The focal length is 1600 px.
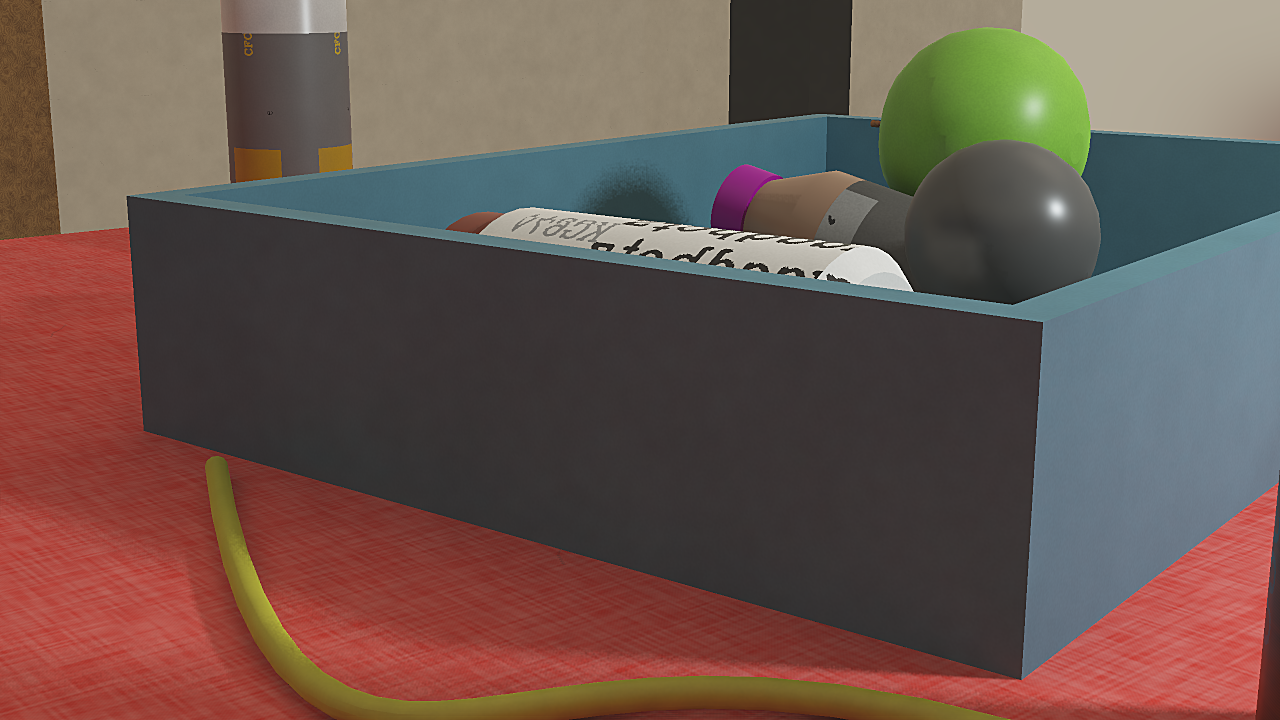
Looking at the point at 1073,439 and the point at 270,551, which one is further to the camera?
the point at 270,551

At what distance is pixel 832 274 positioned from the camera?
1.295 feet

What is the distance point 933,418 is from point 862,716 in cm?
6.3

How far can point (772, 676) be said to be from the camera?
0.328 meters

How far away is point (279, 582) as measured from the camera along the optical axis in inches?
14.94

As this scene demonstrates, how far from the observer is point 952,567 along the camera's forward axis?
1.090 feet

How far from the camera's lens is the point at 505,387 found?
40.4 cm

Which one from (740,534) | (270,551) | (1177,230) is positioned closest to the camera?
(740,534)

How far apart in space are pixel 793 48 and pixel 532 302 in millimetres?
2859

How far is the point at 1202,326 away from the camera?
384 mm

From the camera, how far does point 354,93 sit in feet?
13.786

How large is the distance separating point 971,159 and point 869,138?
1.027 feet

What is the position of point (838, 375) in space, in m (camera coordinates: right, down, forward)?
(0.042, 0.003, 0.341)

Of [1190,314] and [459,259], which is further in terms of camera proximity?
[459,259]

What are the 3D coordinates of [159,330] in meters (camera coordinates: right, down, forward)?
(-0.148, -0.009, 0.492)

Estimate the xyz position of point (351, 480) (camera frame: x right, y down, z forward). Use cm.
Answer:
(-8.1, 3.4, 44.8)

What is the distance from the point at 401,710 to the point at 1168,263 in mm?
204

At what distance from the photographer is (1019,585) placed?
32.3cm

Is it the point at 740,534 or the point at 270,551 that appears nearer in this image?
the point at 740,534

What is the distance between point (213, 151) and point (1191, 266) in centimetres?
383.0

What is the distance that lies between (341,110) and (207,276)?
32.3cm

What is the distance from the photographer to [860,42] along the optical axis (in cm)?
540.4

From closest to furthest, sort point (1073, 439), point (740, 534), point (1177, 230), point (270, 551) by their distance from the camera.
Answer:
1. point (1073, 439)
2. point (740, 534)
3. point (270, 551)
4. point (1177, 230)
